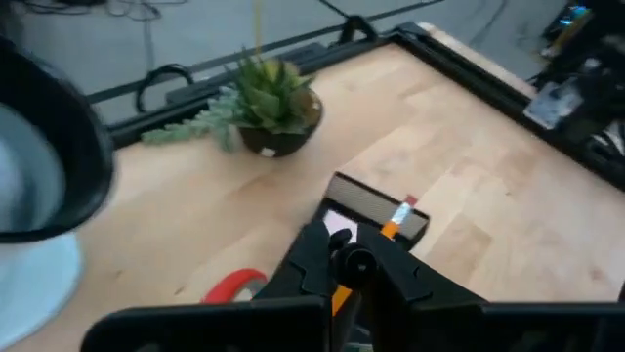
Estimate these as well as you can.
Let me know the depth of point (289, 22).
2.502 m
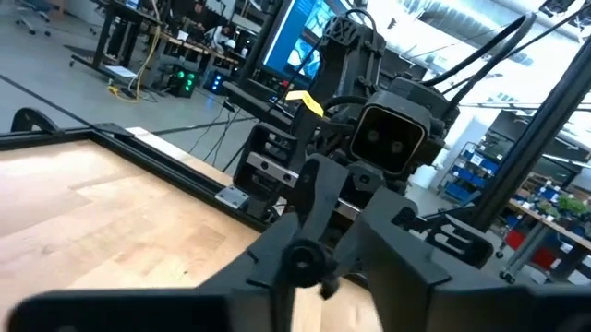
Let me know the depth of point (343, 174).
0.201 m
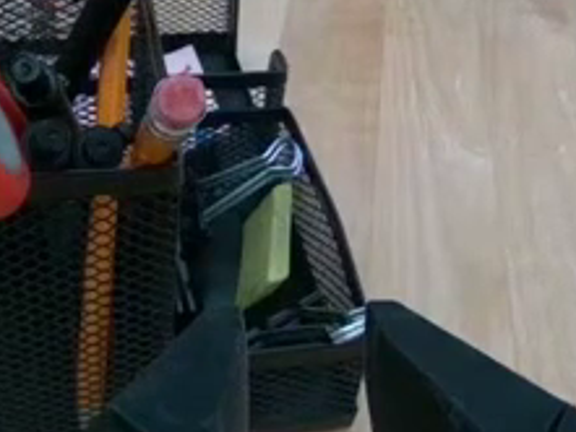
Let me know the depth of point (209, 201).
0.272 m
